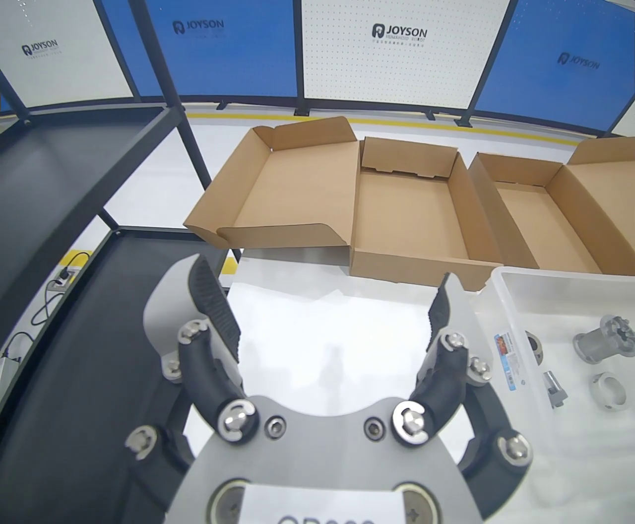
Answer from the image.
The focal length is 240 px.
Q: The surface at (308, 239) and the surface at (542, 395): which of them is farther from the lens?
A: surface at (308, 239)
Q: The surface at (495, 79) or the surface at (204, 299), which one's closer?
A: surface at (204, 299)
Q: how far behind the surface at (70, 162), depth-wise, is the surface at (498, 19), in mm? Digits only.
A: 1100
